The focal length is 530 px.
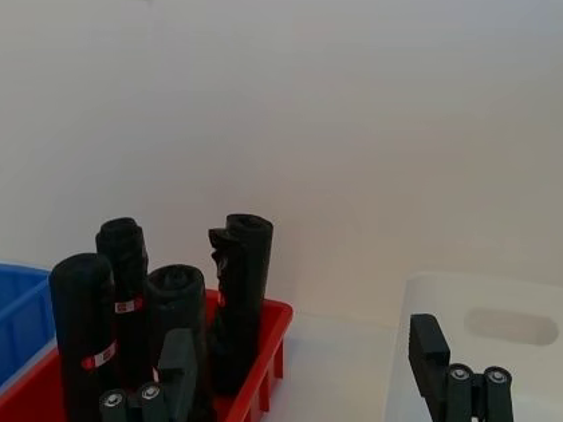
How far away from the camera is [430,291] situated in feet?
1.569

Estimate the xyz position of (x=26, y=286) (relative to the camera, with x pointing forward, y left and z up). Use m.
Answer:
(0.570, 0.271, -0.079)

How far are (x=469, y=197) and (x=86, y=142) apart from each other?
0.440 metres

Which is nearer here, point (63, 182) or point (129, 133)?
point (129, 133)

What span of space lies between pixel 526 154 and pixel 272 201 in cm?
26.3

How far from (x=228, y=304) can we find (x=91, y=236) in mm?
295

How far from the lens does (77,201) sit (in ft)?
2.195

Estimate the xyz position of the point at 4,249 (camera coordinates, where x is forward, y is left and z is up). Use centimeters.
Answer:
(73.5, 38.1, -5.3)

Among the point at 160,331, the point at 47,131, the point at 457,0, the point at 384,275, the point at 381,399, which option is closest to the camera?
the point at 160,331

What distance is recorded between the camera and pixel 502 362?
48.7 centimetres

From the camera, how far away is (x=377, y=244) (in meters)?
0.571

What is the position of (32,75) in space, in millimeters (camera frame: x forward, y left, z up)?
(618, 295, 161)

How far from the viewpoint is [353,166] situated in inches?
21.47

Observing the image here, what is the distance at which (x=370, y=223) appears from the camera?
1.848ft

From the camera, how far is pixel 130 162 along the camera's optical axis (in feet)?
2.046

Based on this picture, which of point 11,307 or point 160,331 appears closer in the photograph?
point 160,331

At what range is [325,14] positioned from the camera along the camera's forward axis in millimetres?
496

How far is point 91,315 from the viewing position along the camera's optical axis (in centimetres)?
38.4

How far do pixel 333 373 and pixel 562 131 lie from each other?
31.6 cm

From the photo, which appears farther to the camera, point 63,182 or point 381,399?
point 63,182

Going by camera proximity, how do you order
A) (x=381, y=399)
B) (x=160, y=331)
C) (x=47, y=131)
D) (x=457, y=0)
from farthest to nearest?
(x=47, y=131), (x=381, y=399), (x=457, y=0), (x=160, y=331)

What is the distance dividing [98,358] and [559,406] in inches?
15.46

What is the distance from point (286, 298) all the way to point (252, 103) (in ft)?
0.763
